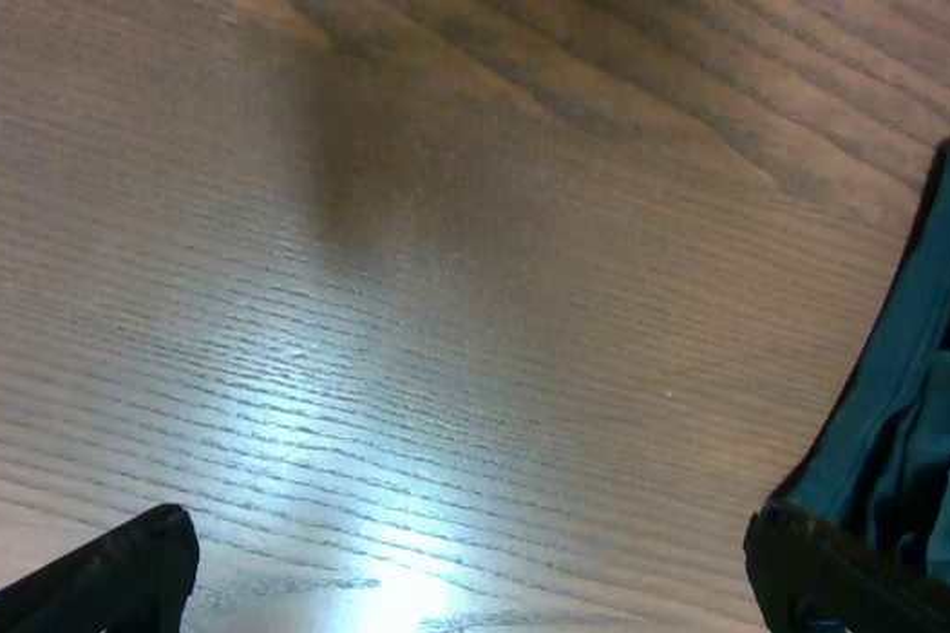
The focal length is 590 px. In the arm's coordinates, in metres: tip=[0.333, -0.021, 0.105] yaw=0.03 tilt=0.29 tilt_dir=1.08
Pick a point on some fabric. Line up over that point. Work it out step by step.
Fabric: at (925, 471)
Spot straight below the gripper: (422, 355)
Offset right in the picture ≈ 0.213 m
Offset up in the picture ≈ -0.056 m
Picture right, in the arm's axes = (cos(yaw), sin(yaw)) = (cos(0.03), sin(0.03)) = (1.000, 0.030)
Picture up, in the arm's axes = (-sin(yaw), cos(yaw)) = (-0.030, 1.000)
Move = offset right * picture right + offset up * picture up = 0.213 * (1.000, 0.030) + (-0.056) * (-0.030, 1.000) = (0.215, -0.050) m
Goal = tip + move = (0.333, -0.021) + (0.215, -0.050) = (0.548, -0.071) m
Length of the move = sqrt(0.215^2 + (-0.050)^2) = 0.221 m
Already lined up (within 0.02 m)? 0.221 >= 0.02, so no
